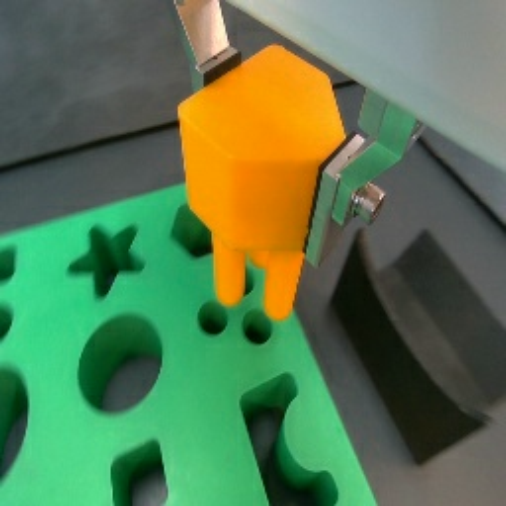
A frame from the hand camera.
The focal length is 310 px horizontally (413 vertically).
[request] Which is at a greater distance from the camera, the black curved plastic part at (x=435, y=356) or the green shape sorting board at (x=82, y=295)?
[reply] the black curved plastic part
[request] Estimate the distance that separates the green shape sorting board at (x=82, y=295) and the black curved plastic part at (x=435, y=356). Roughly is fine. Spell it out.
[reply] two hundred eighty-six millimetres
